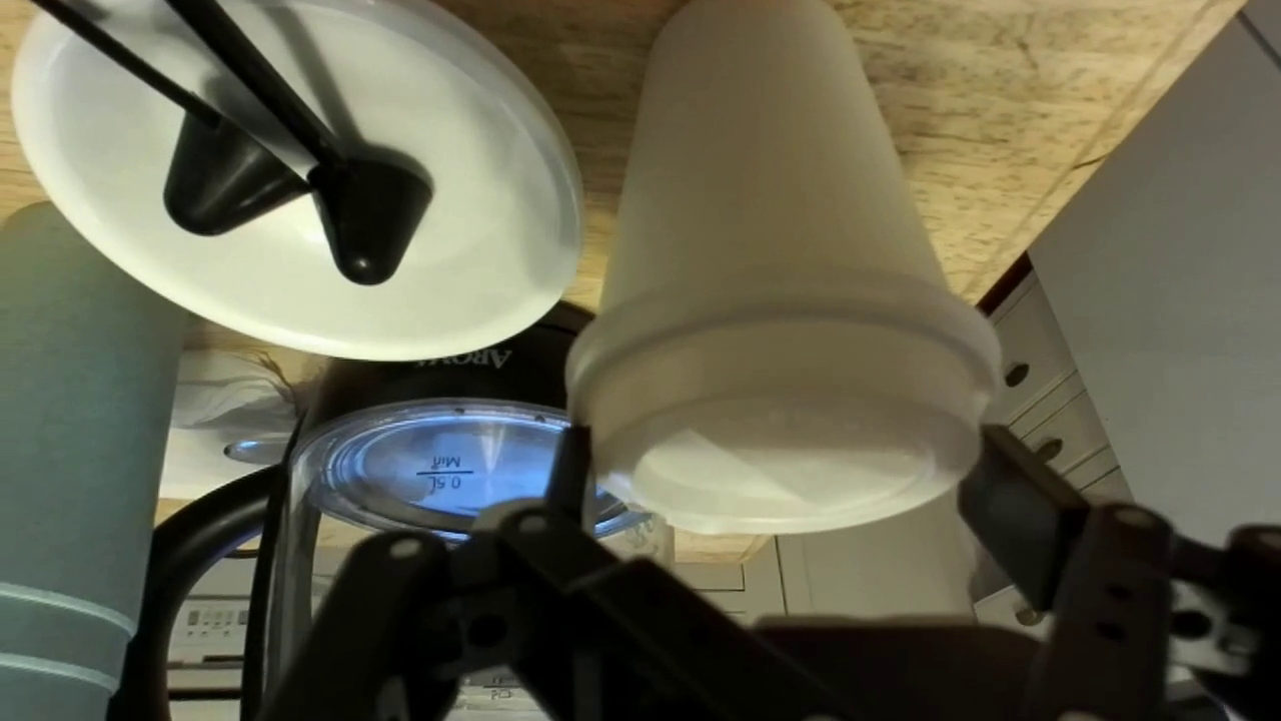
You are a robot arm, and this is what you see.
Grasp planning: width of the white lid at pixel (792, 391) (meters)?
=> 0.078 m.
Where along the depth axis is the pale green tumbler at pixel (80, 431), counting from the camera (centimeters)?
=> 21.5 cm.
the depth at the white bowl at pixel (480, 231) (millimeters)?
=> 247 mm.
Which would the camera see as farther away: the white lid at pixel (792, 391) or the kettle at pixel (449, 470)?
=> The kettle.
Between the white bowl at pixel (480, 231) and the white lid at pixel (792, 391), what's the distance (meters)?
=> 0.157 m.
